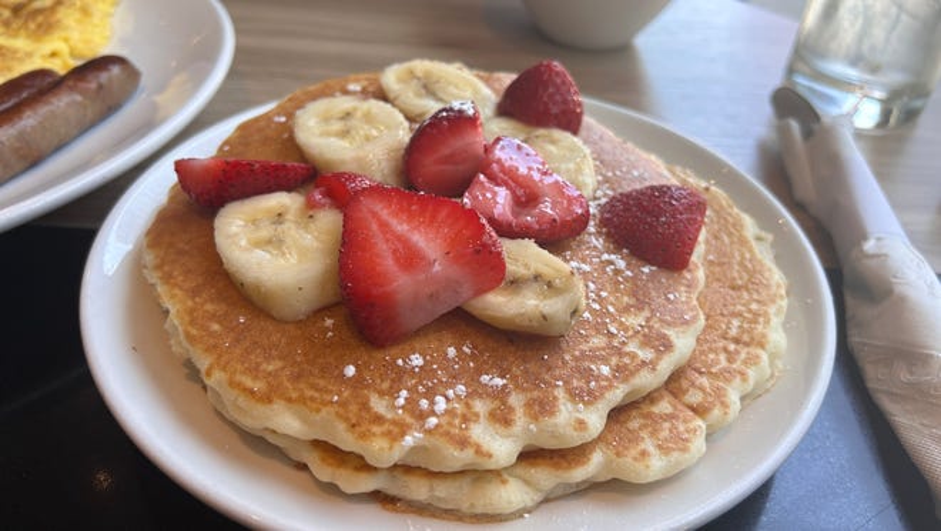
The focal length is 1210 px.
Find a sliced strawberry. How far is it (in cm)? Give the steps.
Pixel: (412, 260)
Endpoints: (340, 280), (496, 237)
Size in pixels = √((496 − 340)² + (280 − 237)²) = 162 px
Physical size ≈ 3.7 cm
Depth = focal length × physical size / size in pixels = 1210 × 3.7 / 162 = 27.6 cm
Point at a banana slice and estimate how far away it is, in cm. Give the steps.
Pixel: (281, 253)
Endpoints: (230, 203), (334, 303)
Size in pixels = √((334 − 230)² + (303 − 203)²) = 144 px
Physical size ≈ 3.4 cm
Depth = focal length × physical size / size in pixels = 1210 × 3.4 / 144 = 28.6 cm
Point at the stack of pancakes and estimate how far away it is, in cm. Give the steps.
Pixel: (475, 370)
Endpoints: (173, 347), (772, 358)
Size in pixels = √((772 − 173)² + (358 − 347)²) = 599 px
Physical size ≈ 13.5 cm
Depth = focal length × physical size / size in pixels = 1210 × 13.5 / 599 = 27.3 cm
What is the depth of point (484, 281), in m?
0.276
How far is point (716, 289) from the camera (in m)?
0.319
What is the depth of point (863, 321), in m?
0.338
